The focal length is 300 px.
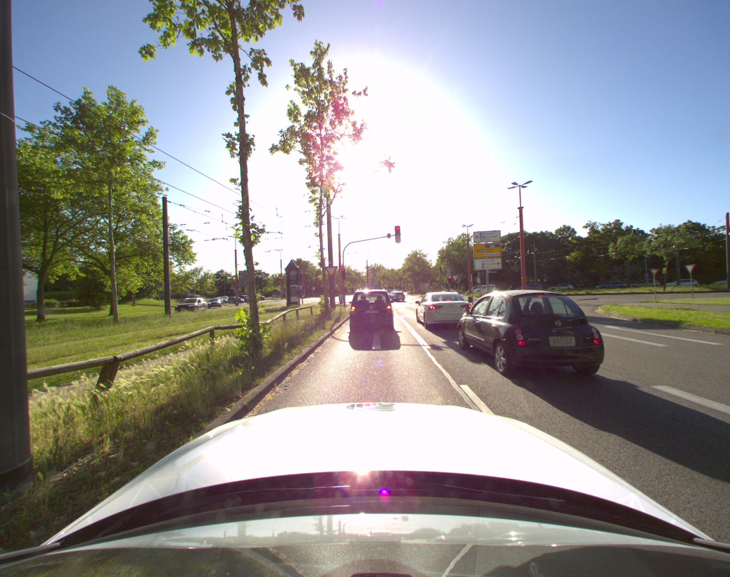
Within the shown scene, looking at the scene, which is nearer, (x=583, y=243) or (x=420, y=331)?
(x=420, y=331)

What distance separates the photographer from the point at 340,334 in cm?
1067

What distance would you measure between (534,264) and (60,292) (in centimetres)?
9020

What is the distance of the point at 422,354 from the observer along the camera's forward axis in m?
6.98

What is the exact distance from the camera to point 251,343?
6.63m

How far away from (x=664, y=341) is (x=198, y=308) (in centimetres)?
2756

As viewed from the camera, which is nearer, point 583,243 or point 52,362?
point 52,362

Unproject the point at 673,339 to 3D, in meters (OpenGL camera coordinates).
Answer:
(8.61, -1.40, -8.27)

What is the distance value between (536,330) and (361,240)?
16789mm

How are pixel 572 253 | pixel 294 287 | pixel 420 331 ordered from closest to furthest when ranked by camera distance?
pixel 420 331, pixel 294 287, pixel 572 253

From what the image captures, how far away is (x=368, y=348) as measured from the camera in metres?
7.96

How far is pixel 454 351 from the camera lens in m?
7.45

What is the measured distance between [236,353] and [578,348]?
6469 mm

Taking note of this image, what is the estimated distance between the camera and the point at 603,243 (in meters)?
63.5

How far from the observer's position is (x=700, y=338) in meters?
8.23

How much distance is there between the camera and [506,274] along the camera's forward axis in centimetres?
6994

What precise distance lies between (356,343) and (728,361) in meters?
8.04

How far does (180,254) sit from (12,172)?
3555cm

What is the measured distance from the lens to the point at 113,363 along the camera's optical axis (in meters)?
3.79

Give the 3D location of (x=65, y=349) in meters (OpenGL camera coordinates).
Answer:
(-8.17, -1.64, -8.17)

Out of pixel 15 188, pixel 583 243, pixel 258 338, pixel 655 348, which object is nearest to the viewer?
pixel 15 188

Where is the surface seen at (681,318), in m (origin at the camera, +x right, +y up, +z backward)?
(12.38, -1.14, -11.58)
